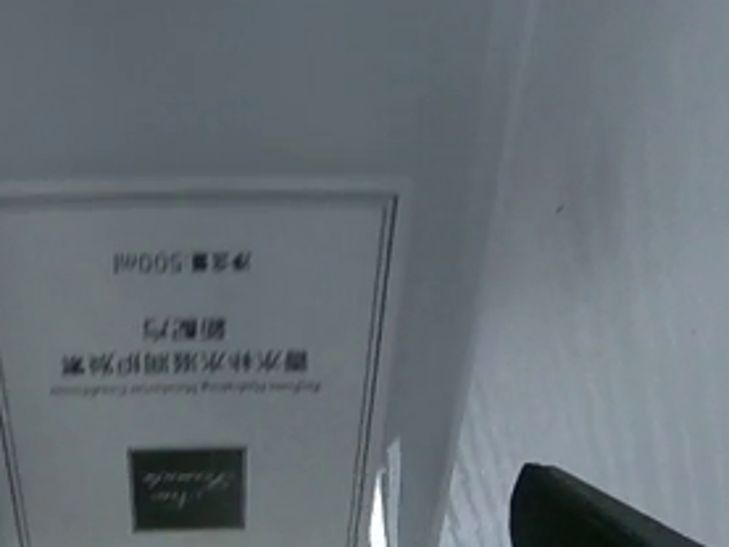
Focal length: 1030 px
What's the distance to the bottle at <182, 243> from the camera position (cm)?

Roughly 11.3 cm from the viewpoint.

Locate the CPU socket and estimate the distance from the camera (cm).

I don't see the CPU socket anywhere in the frame.

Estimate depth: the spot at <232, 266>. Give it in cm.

It's roughly 11.6 cm from the lens.

